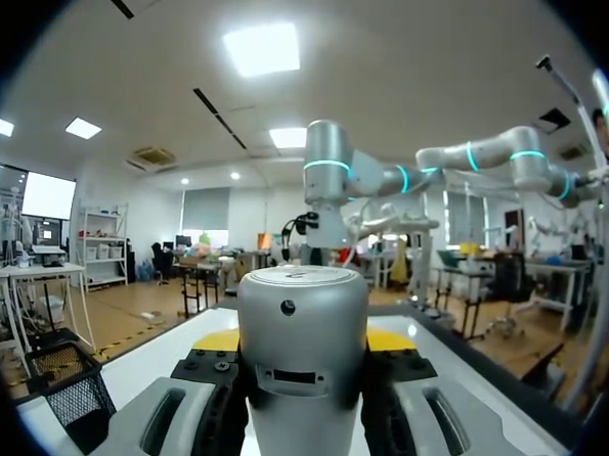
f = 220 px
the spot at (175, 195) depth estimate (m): 5.42
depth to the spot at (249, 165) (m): 4.10
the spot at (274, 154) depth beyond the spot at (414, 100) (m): 1.87
